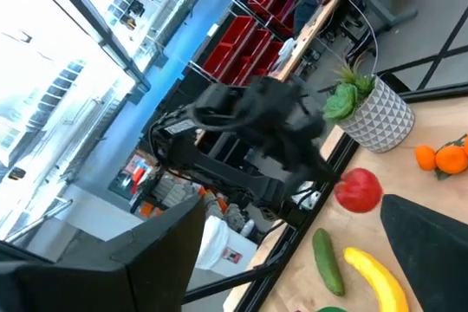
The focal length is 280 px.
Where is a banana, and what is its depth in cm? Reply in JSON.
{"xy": [390, 294], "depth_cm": 39.0}
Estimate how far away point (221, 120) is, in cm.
44.7
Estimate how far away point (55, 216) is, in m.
4.494
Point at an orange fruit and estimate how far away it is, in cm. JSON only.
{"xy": [451, 159], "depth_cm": 42.6}
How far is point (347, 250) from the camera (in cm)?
51.0
